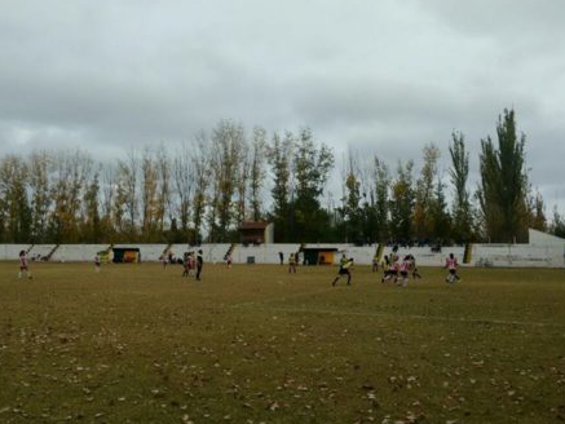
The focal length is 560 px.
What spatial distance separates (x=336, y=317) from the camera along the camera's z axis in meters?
16.1

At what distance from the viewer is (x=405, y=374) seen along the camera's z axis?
30.6ft

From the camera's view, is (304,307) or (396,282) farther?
(396,282)

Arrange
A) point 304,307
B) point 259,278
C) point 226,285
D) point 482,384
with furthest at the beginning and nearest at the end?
point 259,278 → point 226,285 → point 304,307 → point 482,384

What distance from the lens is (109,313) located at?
55.4 ft

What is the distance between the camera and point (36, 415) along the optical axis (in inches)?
292

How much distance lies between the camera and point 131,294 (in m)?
23.6

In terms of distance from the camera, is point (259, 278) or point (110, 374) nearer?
point (110, 374)

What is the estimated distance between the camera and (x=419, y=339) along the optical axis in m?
12.3

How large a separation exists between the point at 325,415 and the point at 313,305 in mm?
11919

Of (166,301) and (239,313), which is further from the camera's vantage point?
(166,301)

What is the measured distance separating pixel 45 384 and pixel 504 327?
34.8 feet

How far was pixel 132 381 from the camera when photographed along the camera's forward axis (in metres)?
8.94

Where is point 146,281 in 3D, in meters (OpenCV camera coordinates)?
(-7.89, 4.04, 33.01)

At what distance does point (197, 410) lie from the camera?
760 cm

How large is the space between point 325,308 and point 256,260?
5380 centimetres

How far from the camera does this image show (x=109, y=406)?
25.4 ft

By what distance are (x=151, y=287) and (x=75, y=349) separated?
1655cm

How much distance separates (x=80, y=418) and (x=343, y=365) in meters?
4.55

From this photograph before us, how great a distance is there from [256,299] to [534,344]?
11.7m

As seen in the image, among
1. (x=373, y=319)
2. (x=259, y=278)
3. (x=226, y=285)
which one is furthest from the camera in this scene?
(x=259, y=278)

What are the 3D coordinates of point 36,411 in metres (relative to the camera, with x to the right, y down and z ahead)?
(-3.25, 2.65, 7.55)

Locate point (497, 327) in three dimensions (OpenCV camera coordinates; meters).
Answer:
(5.43, 2.93, 13.95)
